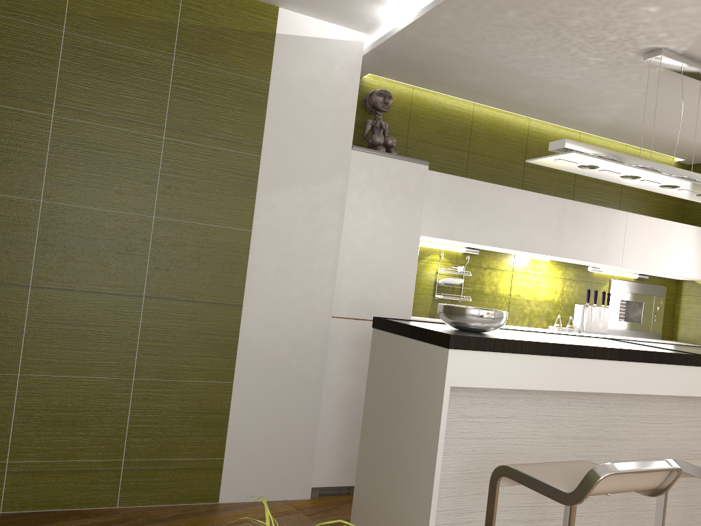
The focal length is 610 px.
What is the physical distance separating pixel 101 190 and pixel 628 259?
12.5 ft

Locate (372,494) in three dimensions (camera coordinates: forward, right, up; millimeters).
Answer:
(2706, 96, -1033)

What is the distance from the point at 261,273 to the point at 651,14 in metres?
2.30

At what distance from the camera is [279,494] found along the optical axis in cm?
345

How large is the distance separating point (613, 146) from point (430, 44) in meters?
2.40

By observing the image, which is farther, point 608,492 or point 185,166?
point 185,166

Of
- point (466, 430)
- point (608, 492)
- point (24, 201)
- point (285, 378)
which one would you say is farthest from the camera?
point (285, 378)

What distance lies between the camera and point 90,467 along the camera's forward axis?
3.04 m

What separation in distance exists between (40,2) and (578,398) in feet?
10.4

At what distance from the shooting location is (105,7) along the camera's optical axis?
9.89ft

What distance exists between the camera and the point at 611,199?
507 centimetres

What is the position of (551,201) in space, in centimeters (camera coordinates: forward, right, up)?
(438, 145, 45)

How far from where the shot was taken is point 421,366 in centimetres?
246

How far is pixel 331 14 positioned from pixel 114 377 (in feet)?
7.46

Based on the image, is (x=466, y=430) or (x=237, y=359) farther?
(x=237, y=359)

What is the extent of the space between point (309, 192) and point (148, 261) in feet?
3.16

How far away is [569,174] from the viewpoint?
4.87 m

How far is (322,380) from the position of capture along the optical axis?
354 centimetres

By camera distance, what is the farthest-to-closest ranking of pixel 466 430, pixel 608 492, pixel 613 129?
pixel 613 129
pixel 466 430
pixel 608 492

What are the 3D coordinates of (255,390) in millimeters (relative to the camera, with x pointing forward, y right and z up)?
(3377, -531, -710)

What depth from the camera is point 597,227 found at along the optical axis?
4.56 meters

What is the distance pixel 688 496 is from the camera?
10.4 ft

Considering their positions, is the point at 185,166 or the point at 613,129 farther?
the point at 613,129
